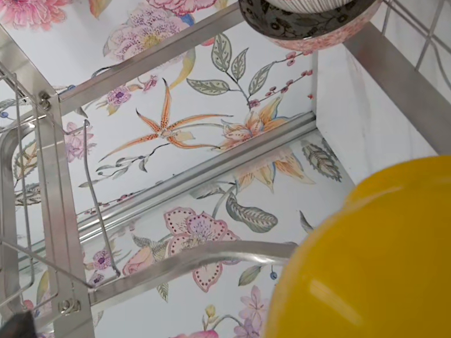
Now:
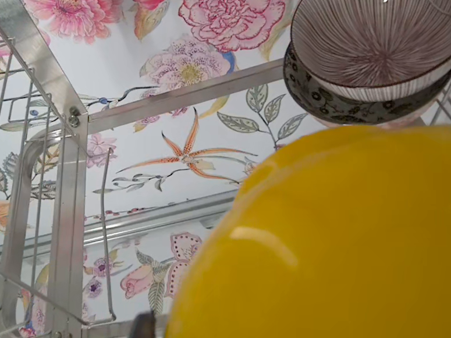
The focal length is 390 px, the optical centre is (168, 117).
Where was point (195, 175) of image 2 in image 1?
[176, 148]
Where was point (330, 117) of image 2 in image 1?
[289, 38]
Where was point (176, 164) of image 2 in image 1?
[155, 140]
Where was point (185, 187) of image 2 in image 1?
[169, 163]
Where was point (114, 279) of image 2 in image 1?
[115, 268]
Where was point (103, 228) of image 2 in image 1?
[96, 221]
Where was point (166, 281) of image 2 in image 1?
[167, 259]
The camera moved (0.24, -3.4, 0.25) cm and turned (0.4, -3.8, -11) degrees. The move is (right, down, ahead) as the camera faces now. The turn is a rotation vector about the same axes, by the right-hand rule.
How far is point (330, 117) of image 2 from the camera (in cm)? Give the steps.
Same point in image 1: (289, 38)
Lens distortion: small, but non-square pixels can throw off triangulation
Estimated depth ~ 27.1 cm
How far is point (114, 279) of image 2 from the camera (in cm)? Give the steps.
Same point in image 1: (115, 268)
Lens distortion: small, but non-square pixels can throw off triangulation
Estimated depth ~ 78.3 cm
